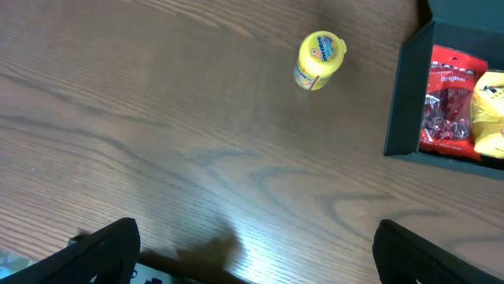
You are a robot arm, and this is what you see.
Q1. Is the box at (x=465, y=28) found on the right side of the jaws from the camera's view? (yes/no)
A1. yes

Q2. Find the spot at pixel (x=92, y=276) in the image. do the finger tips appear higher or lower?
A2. higher

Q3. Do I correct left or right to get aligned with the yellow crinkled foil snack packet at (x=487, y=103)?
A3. right

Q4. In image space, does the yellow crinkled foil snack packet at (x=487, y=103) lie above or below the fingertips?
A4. above

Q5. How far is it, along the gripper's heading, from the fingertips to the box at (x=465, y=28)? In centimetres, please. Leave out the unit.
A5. 29

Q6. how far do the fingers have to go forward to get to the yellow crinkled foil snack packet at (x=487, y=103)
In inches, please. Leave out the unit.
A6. 11

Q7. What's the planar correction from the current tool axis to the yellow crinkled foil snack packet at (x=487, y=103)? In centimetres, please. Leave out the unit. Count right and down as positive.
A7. [33, 4]

